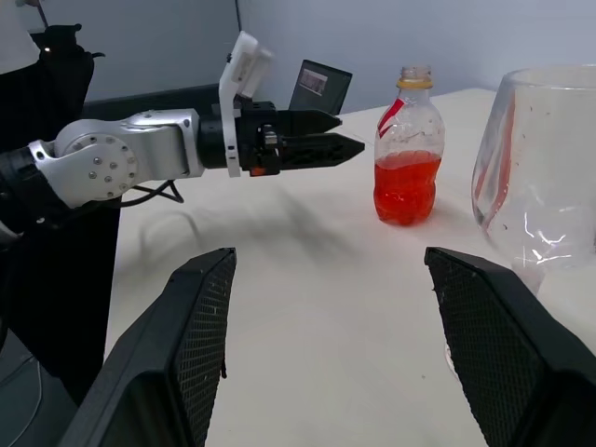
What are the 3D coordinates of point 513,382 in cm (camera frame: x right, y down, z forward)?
(3.8, 2.8, 6.4)

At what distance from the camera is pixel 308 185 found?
0.474 metres

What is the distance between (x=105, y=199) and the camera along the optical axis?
0.309 meters

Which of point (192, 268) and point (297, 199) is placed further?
point (297, 199)

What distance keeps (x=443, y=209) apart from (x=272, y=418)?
283 millimetres

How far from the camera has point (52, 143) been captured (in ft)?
0.957

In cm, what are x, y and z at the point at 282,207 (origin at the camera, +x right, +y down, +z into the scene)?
(-1.5, -2.1, 43.6)

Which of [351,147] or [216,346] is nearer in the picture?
[216,346]

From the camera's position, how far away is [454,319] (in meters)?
0.087

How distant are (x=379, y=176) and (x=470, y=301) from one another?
29.7cm

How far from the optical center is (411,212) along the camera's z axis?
14.52 inches

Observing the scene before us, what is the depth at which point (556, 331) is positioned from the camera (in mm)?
62

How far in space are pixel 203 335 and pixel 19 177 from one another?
0.284 meters

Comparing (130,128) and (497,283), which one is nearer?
(497,283)

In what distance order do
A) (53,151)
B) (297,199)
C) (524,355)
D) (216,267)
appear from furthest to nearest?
(297,199)
(53,151)
(216,267)
(524,355)

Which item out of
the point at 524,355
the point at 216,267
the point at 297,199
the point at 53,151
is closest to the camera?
the point at 524,355

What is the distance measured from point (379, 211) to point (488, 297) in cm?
32.2

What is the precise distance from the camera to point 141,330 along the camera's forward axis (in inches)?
2.52

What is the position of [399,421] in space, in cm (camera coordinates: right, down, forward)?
(6.0, 11.3, 20.9)

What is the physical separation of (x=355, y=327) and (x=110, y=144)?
236mm

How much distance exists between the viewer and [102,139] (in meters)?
0.284

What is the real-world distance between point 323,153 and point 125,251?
0.754 ft

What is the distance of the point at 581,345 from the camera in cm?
5.9
